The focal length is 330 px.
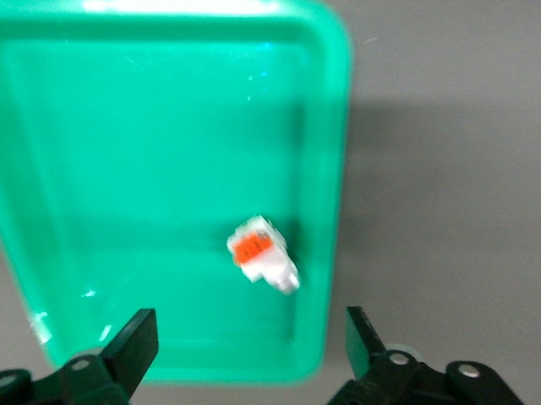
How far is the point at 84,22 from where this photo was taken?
20.8 cm

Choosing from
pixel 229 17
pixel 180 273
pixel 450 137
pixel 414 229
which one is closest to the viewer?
pixel 229 17

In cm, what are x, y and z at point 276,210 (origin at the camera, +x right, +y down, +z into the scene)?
(0.3, 0.4, 27.8)

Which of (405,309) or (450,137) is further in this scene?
(405,309)

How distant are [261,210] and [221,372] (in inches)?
6.90

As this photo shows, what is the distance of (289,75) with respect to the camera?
233mm

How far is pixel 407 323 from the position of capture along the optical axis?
0.330 meters

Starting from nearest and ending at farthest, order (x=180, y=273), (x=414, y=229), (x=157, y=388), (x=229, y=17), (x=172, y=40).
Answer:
(x=229, y=17) < (x=172, y=40) < (x=414, y=229) < (x=180, y=273) < (x=157, y=388)

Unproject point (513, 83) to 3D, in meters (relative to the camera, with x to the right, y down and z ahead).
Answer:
(0.173, -0.088, 0.234)

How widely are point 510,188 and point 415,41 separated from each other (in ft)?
0.480

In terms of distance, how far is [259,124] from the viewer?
0.248 m

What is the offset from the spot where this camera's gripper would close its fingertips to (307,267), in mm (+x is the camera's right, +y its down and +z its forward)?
(40, -9, 117)

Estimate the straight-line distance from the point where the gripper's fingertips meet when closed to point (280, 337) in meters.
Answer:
0.188

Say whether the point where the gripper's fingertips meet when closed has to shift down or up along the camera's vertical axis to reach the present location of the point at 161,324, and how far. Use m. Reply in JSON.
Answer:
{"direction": "down", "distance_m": 0.059}

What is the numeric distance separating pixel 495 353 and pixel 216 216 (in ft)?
1.078

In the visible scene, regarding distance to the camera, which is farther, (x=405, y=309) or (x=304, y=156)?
(x=405, y=309)

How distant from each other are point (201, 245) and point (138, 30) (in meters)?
0.172

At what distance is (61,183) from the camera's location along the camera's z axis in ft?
0.886

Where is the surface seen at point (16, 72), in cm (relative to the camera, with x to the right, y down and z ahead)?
(-18.5, -9.7, 23.4)

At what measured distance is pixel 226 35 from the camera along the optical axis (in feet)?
0.719

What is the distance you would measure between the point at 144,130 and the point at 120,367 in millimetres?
183

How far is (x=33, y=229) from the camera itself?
27.0 cm

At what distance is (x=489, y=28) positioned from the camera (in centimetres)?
22.0

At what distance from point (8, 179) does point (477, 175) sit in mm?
367

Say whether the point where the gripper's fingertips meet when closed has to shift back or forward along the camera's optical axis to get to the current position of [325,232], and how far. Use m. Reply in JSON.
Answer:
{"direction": "forward", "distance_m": 0.089}

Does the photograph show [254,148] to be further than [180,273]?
No

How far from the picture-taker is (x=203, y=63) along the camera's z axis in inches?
9.09
